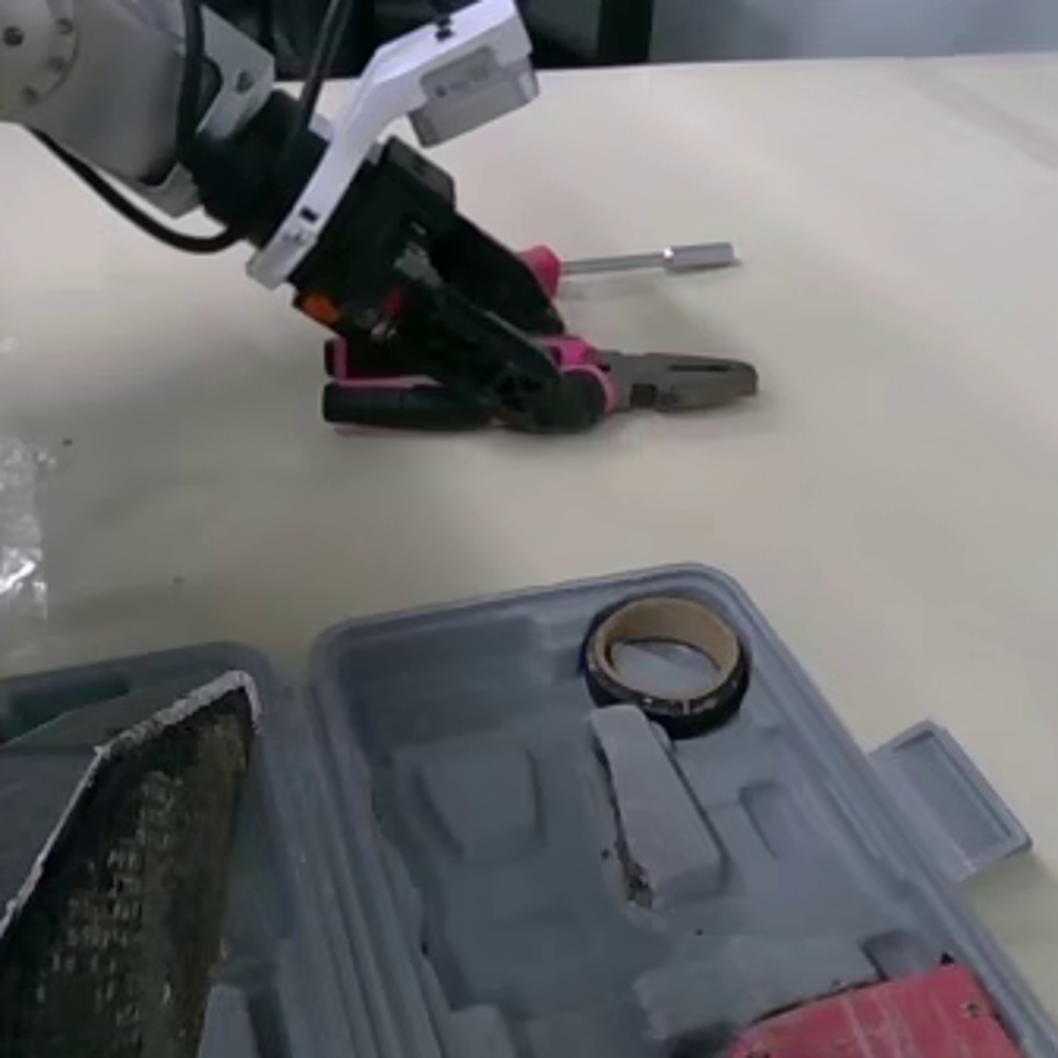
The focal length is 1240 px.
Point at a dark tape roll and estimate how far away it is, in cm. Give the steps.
Position in the image: (665, 618)
Endpoints: (593, 627), (742, 695)
Span in the image = √((742 − 593)² + (695 − 627)²) = 164 px
True span ≈ 4.3 cm
Depth = focal length × true span / span in the image = 1240 × 4.3 / 164 = 32.5 cm
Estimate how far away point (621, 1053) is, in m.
0.243
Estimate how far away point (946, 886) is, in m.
0.272
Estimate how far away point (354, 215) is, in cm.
37.9
